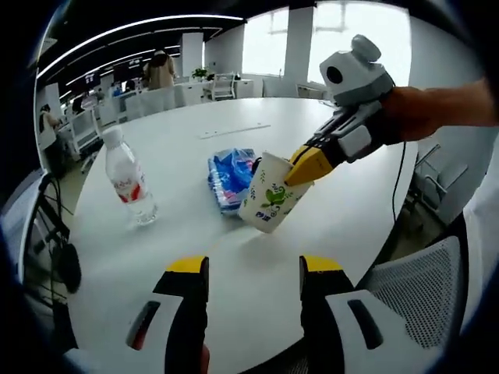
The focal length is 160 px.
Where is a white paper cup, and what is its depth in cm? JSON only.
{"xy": [268, 205], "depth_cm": 18.1}
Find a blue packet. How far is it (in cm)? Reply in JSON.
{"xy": [229, 175], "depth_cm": 31.6}
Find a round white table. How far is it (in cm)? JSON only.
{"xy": [196, 249], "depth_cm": 22.3}
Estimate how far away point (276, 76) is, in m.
3.08
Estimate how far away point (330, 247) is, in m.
0.23
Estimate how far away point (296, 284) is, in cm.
19.0
